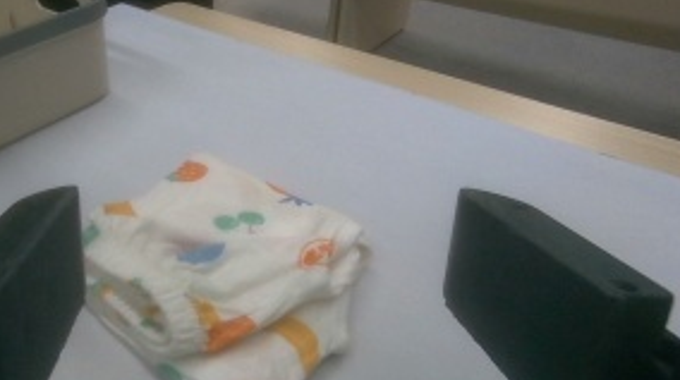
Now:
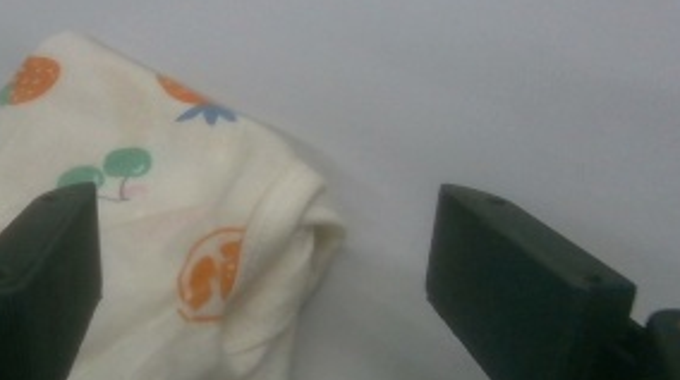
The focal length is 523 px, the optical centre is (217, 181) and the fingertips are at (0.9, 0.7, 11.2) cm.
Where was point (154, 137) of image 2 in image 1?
[265, 208]
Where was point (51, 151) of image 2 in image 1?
[206, 206]
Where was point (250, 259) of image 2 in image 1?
[336, 249]
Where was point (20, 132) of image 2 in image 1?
[185, 195]
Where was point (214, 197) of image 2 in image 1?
[306, 234]
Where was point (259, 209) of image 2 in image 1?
[336, 235]
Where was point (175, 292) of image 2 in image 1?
[297, 262]
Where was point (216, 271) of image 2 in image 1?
[317, 255]
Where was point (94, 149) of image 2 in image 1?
[231, 209]
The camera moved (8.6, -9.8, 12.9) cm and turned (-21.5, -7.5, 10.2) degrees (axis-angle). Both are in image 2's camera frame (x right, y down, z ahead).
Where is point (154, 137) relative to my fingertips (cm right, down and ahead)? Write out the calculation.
In image 1: (265, 208)
Lens distortion: small
Without the rotation = (265, 208) rotated by (21.5, 7.5, -10.2) degrees = (326, -12)
Shift in x = 326 - 154 = 172 px
Pixels from centre = 326 - 217 = 109 px
Depth = (focal length * move right - pixels from centre * move ahead) / shift = (523 * 8.6 - 109 * 12.9) / 172 = (4497.8 - 1406.1) / 172 = 3091.7 / 172 = 18.0 cm
Right of the camera = (x - centre x) * depth / focal length = (154 - 217) * 18.0 / 523 = -2.2 cm
Down from the camera = (y - centre y) * depth / focal length = (137 - 181) * 18.0 / 523 = -1.5 cm
From the fingertips = (right, down, depth) - fingertips = (-2.2, -1.5, 18.0) - (0.9, 0.7, 11.2) = (-3.1, -2.2, 6.8) cm
Would closing now pinch that exact spot? no
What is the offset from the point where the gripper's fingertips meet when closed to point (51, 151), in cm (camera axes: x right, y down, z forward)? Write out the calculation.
In image 1: (206, 206)
Lens distortion: small
Without the rotation = (206, 206) rotated by (21.5, 7.5, -10.2) degrees = (263, -1)
Shift in x = 263 - 51 = 212 px
Pixels from centre = 263 - 217 = 46 px
Depth = (focal length * move right - pixels from centre * move ahead) / shift = (523 * 8.6 - 46 * 12.9) / 212 = (4497.8 - 593.4) / 212 = 3904.4 / 212 = 18.4 cm
Right of the camera = (x - centre x) * depth / focal length = (51 - 217) * 18.4 / 523 = -5.8 cm
Down from the camera = (y - centre y) * depth / focal length = (151 - 181) * 18.4 / 523 = -1.1 cm
From the fingertips = (right, down, depth) - fingertips = (-5.8, -1.1, 18.4) - (0.9, 0.7, 11.2) = (-6.7, -1.8, 7.2) cm
Would closing now pinch that exact spot? no
